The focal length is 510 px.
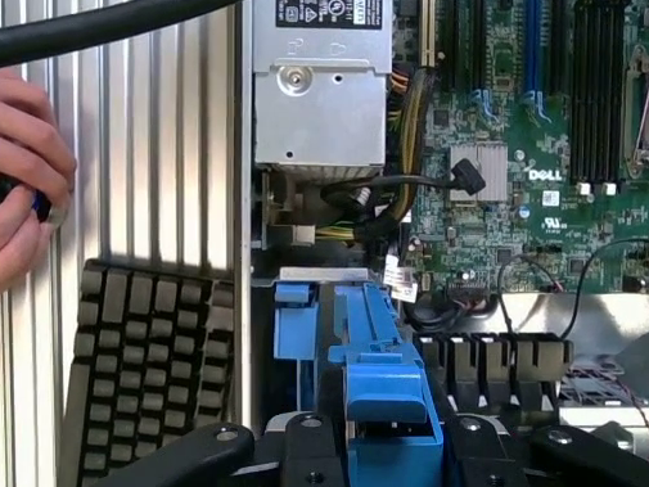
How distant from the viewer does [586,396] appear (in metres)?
0.338

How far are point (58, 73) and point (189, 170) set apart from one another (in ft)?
0.424

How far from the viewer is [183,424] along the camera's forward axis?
38.5cm

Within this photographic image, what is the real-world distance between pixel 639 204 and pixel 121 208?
417mm

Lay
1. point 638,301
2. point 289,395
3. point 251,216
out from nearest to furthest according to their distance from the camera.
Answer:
1. point 251,216
2. point 289,395
3. point 638,301

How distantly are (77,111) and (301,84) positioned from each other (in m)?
0.253

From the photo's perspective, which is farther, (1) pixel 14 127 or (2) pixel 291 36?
(1) pixel 14 127

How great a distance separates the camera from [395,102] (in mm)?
358

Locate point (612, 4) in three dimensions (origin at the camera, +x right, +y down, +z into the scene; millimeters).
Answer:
(222, -184, 379)

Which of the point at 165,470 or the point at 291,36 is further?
the point at 291,36

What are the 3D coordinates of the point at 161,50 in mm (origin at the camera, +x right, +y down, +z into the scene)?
(-131, -155, 410)

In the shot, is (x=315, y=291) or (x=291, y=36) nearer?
(x=291, y=36)

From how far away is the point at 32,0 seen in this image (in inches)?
16.00

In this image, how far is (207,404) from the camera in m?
0.385

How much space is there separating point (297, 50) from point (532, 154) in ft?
0.764

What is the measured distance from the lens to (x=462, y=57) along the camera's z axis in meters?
0.385

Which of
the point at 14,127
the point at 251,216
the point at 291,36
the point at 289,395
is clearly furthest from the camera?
the point at 14,127

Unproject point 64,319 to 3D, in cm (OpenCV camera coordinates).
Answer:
(-21.2, 6.2, 41.7)

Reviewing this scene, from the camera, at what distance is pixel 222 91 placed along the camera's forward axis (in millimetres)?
411

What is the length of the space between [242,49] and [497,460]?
0.209m

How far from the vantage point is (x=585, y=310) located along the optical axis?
409mm

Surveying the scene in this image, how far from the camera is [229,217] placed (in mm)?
414

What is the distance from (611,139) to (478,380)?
0.721 ft
